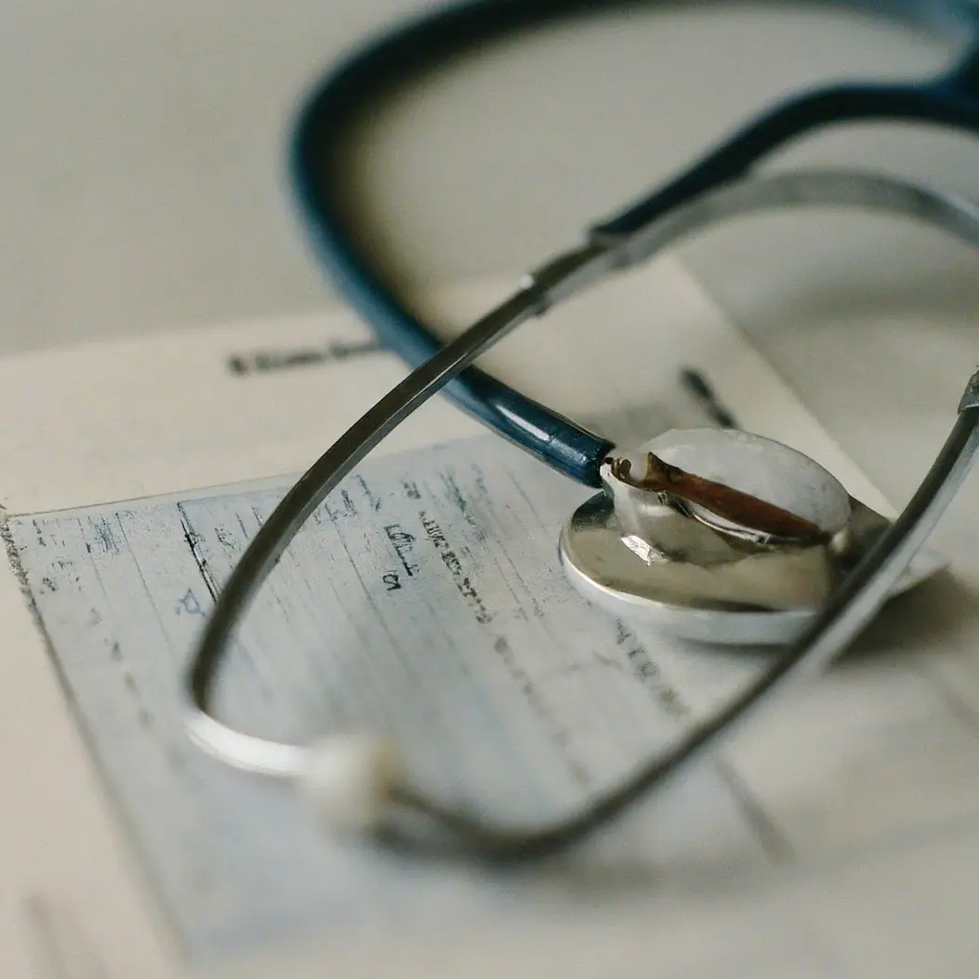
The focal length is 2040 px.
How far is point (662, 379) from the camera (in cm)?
31.0
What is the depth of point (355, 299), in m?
0.314
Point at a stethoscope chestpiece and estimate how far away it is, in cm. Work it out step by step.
Pixel: (720, 538)
Opposite edges: (563, 534), (940, 563)
Size in pixels = √((940 - 563)² + (563 - 534)²) = 378 px
Actual size ≈ 4.8 cm
Depth = focal length × actual size / size in pixels = 2040 × 4.8 / 378 = 25.9 cm
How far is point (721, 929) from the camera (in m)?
0.230
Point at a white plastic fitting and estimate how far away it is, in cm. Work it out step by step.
Pixel: (349, 781)
Opposite edges: (342, 833), (356, 732)
Size in pixels = √((356 - 342)² + (833 - 732)²) = 102 px
Actual size ≈ 1.1 cm
Depth = focal length × actual size / size in pixels = 2040 × 1.1 / 102 = 22.0 cm
